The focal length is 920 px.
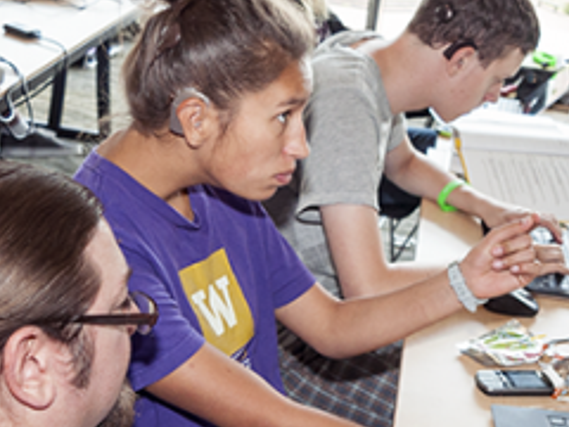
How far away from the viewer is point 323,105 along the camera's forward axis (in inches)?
71.9

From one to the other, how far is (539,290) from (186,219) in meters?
0.80

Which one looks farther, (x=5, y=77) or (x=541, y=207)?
(x=5, y=77)

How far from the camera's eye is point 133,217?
1.29 m

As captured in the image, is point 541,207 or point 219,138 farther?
point 541,207

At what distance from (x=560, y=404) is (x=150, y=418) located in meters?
0.64

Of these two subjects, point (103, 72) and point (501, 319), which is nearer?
point (501, 319)

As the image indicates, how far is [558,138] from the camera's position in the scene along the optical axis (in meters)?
2.55

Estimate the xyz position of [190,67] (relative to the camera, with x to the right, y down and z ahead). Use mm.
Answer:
(-123, -197, 1303)

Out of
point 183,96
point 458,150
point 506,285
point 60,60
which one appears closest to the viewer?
point 183,96

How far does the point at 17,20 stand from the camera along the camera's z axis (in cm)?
344

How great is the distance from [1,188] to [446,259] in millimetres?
1299

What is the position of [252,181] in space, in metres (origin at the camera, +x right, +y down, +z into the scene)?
(-0.04, -0.05, 1.35)

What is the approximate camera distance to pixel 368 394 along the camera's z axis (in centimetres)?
179

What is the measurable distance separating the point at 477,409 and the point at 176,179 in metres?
0.58

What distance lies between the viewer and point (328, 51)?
2011 millimetres

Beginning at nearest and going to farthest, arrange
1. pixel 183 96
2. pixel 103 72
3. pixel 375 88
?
pixel 183 96, pixel 375 88, pixel 103 72

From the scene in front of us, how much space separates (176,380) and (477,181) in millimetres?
1391

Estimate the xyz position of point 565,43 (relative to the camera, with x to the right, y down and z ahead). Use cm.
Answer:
(131, -80, 421)

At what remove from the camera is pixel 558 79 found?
306 centimetres

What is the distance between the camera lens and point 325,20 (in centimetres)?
306

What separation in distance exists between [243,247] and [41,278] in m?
0.69

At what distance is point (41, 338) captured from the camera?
2.65ft
